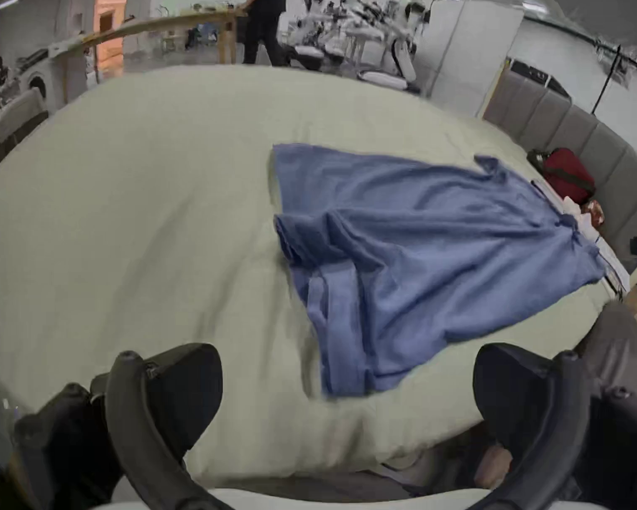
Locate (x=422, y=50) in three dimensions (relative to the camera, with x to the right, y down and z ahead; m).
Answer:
(1.536, -3.204, 2.527)

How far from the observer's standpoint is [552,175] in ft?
1.786

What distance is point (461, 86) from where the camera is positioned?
6.770ft

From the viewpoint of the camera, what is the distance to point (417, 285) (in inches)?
7.49

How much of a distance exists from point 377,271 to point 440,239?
0.096 metres

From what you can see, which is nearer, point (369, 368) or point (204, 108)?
point (369, 368)

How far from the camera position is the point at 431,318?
0.183 m

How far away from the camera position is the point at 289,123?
38.8 cm

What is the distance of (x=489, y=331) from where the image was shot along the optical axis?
18.0cm

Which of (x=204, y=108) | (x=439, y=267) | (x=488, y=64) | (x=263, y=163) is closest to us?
(x=439, y=267)

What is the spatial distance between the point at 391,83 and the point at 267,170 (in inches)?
95.94

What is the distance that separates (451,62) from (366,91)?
2.806 m

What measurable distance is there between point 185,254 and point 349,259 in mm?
144

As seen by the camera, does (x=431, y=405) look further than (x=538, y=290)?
No

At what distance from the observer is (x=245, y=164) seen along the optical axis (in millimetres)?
283

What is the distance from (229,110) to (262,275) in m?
0.393

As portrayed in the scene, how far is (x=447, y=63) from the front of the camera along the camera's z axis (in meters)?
2.138

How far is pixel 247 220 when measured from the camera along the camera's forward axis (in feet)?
0.736

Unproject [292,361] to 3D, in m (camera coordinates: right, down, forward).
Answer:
(-0.019, 0.073, 0.154)

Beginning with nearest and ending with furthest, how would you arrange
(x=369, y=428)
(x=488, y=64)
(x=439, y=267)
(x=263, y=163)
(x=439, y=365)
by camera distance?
(x=369, y=428) → (x=439, y=365) → (x=439, y=267) → (x=263, y=163) → (x=488, y=64)

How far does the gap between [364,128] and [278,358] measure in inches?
17.58

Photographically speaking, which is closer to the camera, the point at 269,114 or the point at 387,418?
the point at 387,418

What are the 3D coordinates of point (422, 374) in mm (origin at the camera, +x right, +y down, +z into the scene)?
(76, 93, 156)
